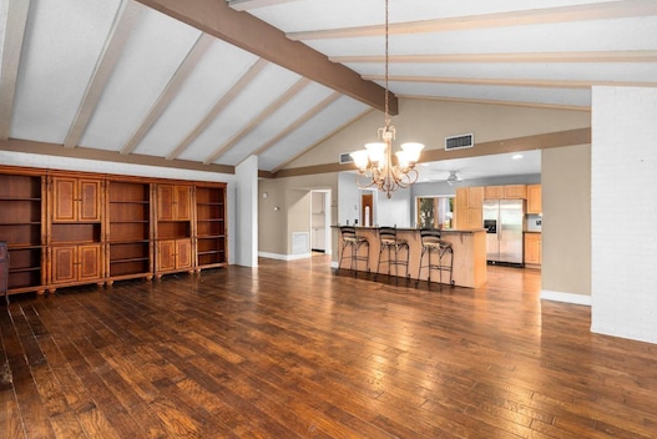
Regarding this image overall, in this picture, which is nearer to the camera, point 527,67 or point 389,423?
point 389,423

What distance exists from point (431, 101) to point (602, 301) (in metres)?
4.32

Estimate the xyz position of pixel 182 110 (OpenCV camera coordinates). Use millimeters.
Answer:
(-2449, -1830, 5880)

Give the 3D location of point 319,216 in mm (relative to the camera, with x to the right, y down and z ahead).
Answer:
(-310, -115, 11936)

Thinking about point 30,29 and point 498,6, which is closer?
point 498,6

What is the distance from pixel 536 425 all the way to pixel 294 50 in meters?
4.54

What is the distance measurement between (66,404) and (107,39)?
3606 millimetres

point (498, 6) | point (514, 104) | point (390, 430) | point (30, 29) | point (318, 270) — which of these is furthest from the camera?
point (318, 270)

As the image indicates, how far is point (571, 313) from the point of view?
4886 mm

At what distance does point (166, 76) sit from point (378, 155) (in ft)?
10.5

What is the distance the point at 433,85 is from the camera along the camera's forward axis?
581 cm

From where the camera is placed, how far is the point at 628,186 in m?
3.96

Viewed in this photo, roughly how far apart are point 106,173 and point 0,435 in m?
5.23

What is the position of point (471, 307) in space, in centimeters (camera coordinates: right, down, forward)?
(197, 121, 509)

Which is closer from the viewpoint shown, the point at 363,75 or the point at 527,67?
the point at 527,67

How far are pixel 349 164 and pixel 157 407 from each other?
650 centimetres

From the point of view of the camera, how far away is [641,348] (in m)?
3.72

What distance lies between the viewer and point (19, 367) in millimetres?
3032

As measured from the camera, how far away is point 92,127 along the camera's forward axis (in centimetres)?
586

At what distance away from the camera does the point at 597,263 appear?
13.7 ft

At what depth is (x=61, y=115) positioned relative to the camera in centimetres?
529

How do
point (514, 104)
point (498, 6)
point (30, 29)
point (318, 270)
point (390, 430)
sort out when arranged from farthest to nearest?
point (318, 270) > point (514, 104) > point (30, 29) > point (498, 6) > point (390, 430)

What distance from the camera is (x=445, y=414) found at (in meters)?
2.45
